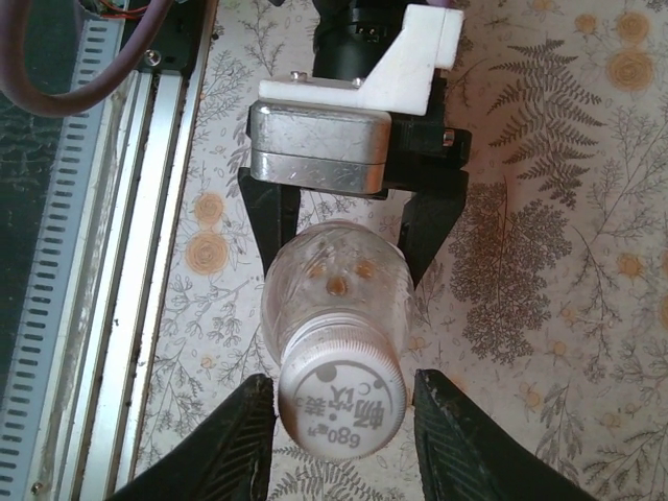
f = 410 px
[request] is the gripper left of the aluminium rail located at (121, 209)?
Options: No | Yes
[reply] No
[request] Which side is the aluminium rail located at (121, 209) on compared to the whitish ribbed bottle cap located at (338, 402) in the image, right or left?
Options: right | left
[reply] left
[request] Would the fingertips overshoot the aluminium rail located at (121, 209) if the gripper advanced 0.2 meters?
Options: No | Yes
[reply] No
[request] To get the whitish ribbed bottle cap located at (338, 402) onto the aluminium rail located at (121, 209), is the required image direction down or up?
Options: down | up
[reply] up
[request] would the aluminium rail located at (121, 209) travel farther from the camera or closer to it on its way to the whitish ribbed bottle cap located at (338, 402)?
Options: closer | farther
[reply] closer
